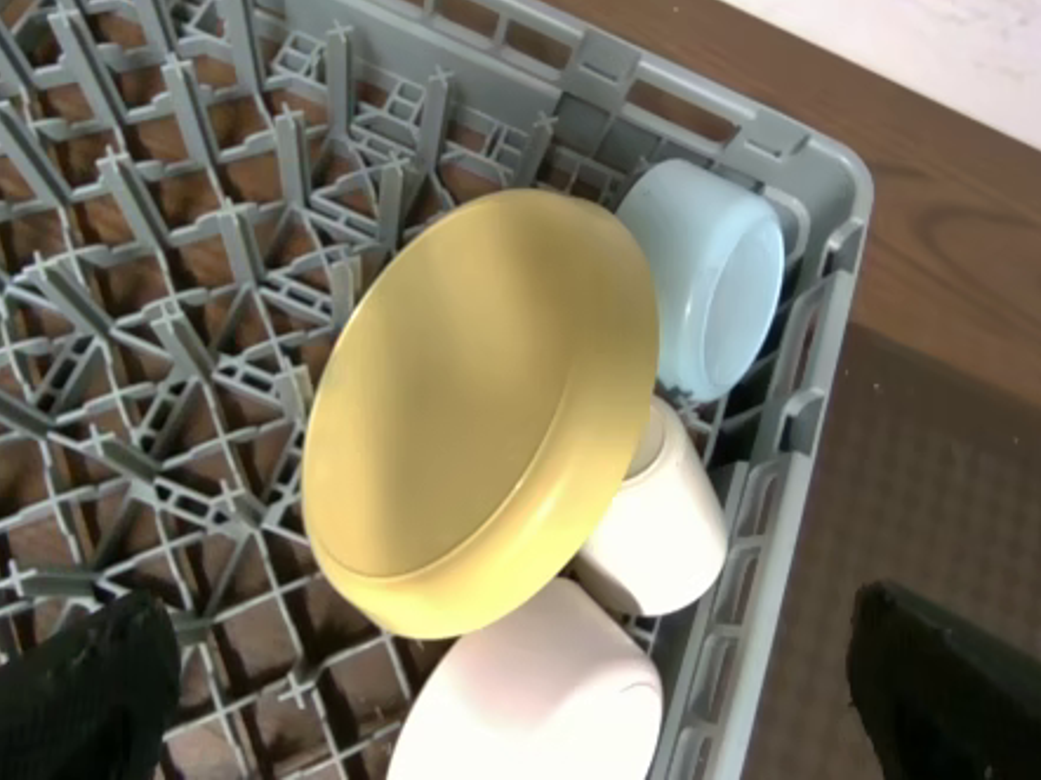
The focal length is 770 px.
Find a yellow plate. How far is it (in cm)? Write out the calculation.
Pixel: (481, 411)
Edge pixels: (375, 620), (583, 203)
Size in the image = sqrt((583 - 375)^2 + (620 - 203)^2) = 466 px
Physical size ≈ 16.6 cm
Distance from the camera = focal length * physical size / size in the image = 770 * 16.6 / 466 = 27.4 cm
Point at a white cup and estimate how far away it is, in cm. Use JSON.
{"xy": [648, 564], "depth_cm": 31.8}
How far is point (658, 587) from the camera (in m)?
0.33
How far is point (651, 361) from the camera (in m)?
0.24
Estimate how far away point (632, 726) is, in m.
0.28
